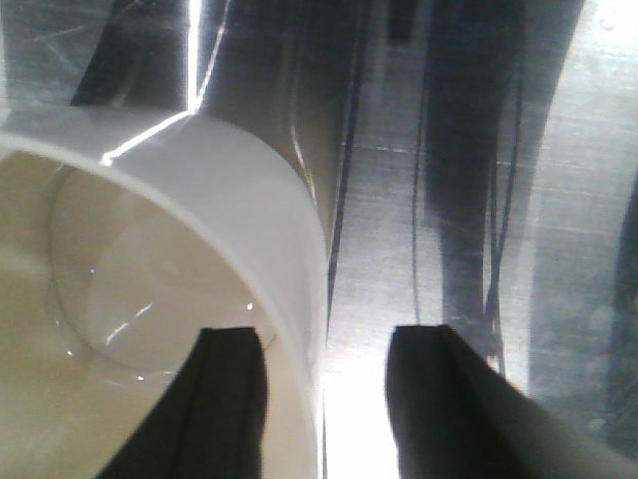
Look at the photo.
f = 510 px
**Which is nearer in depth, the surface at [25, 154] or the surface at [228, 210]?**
the surface at [228, 210]

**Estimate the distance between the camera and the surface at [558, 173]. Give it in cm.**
18.4 cm

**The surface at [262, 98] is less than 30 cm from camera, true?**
yes

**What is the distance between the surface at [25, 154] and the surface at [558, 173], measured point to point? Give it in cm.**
19.3 cm

